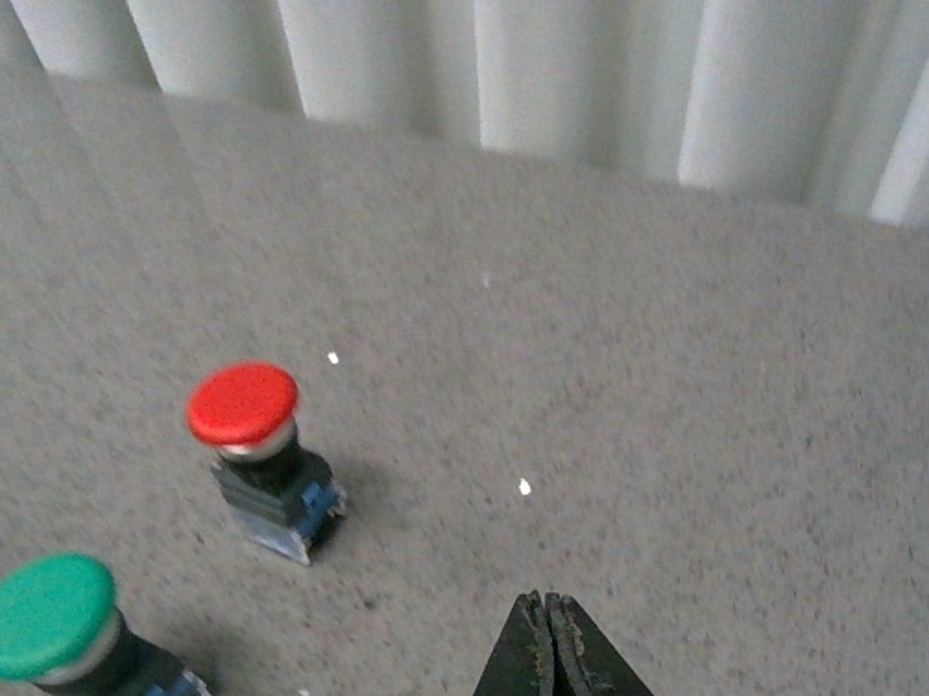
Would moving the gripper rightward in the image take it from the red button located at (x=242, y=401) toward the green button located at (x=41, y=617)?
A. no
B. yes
A. no
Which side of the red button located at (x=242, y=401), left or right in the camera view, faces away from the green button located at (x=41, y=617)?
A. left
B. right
B. right
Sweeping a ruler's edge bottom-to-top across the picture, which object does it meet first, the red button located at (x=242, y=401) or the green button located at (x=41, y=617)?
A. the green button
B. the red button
A. the green button
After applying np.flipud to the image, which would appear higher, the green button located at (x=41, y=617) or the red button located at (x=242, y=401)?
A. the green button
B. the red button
A. the green button
